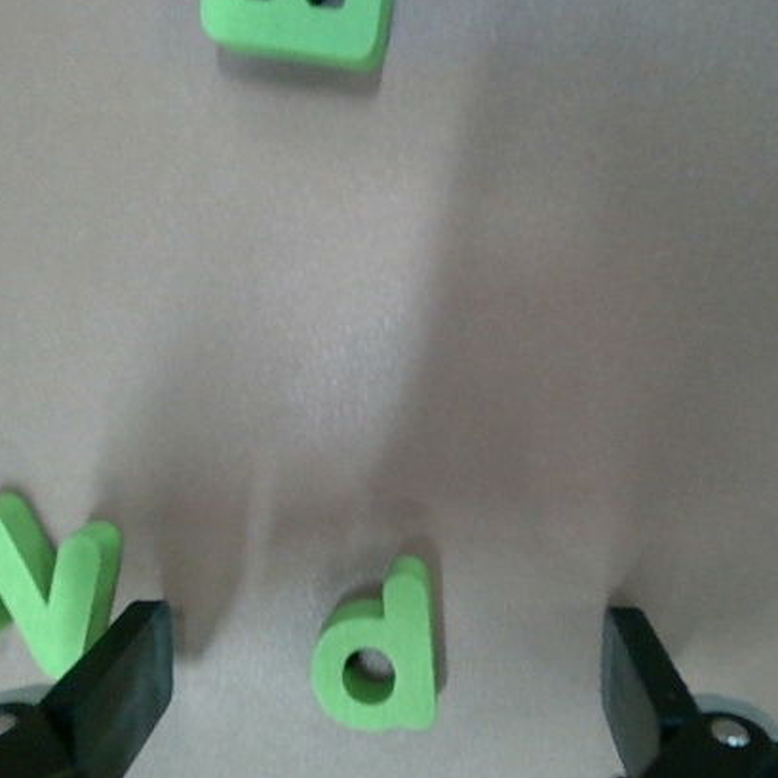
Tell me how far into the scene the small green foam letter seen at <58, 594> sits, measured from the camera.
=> 5.7 inches
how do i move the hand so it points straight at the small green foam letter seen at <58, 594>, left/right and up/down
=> Left: 2.5 inches, up: 0.7 inches
